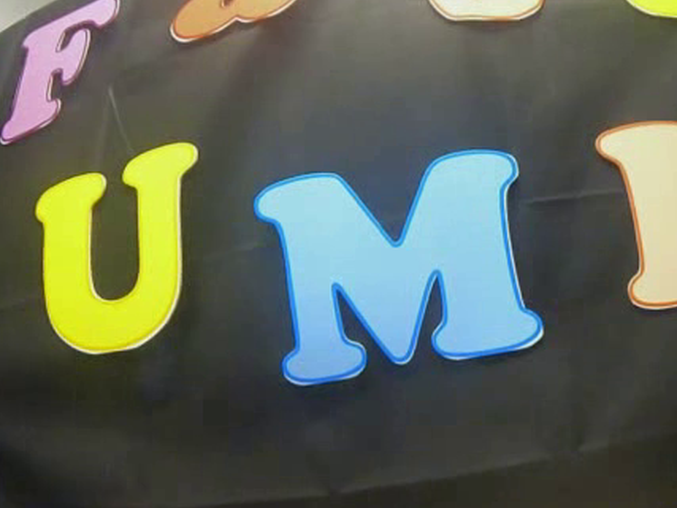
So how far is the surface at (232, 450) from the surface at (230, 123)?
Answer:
52.4 centimetres
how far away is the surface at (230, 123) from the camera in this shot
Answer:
72.8 centimetres
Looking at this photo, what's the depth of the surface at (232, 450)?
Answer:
66.9 centimetres
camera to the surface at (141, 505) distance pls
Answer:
67.4 centimetres
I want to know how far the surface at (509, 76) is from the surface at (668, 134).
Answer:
25.3 centimetres
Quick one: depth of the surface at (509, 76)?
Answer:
66.8 centimetres
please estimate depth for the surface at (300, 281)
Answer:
68.0 centimetres
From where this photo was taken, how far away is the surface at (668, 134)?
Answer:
60.9 centimetres
